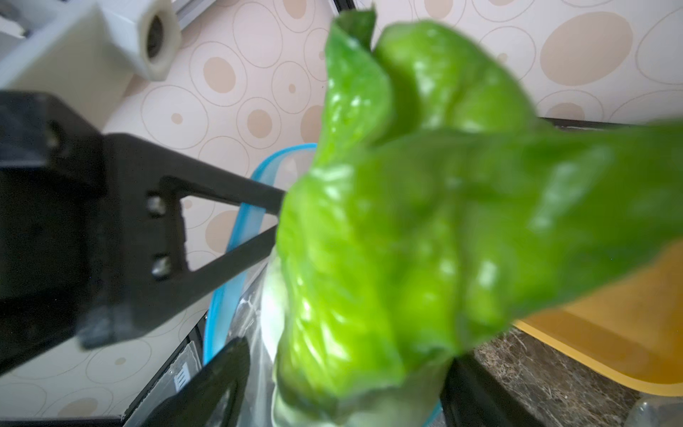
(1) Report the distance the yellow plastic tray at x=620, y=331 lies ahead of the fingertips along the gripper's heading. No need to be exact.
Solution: Approximately 5 in.
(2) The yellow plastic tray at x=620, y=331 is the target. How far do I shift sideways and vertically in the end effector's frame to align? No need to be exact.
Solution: It's 12 in right and 6 in down in the gripper's frame.
